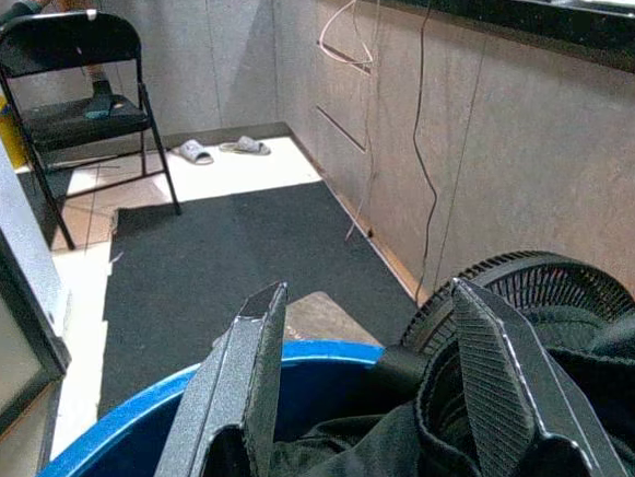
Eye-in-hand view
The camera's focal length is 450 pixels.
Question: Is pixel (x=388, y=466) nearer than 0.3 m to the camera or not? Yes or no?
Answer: Yes

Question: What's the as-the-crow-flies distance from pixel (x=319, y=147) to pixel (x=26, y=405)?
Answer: 1.221 m

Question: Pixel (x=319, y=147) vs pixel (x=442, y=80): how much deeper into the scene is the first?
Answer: 0.746 m

